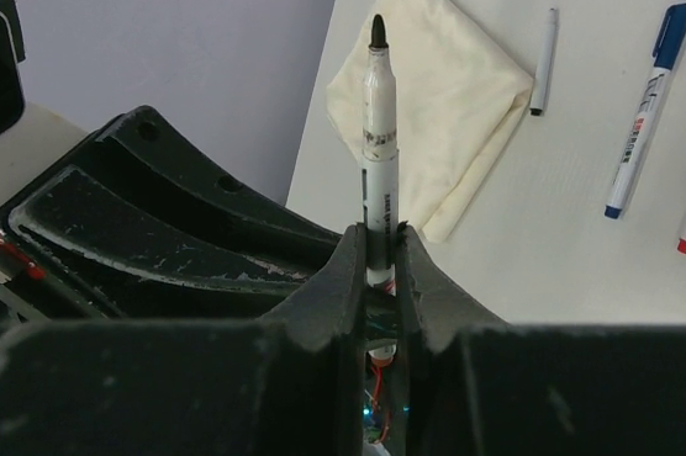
How far must you still advance to be level with the blue-capped pen located at (677, 17)? -> About 17.7 cm.
Which side would I find the cream cloth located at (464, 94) on relative to my fingers, left or right? -> Right.
Compared with the jaws, is the white pen located at (545, 57) on the left or the right? -> Right.
How far ahead of the fingertips is the cream cloth, measured along the gripper's pointing direction? -> About 23.8 cm.
lateral delta fingertips to the blue-capped pen located at (677, 17) -> 17.9 cm to the right.
How far ahead, along the approach direction, is the white pen located at (545, 57) from the gripper fingers? -> About 22.1 cm.
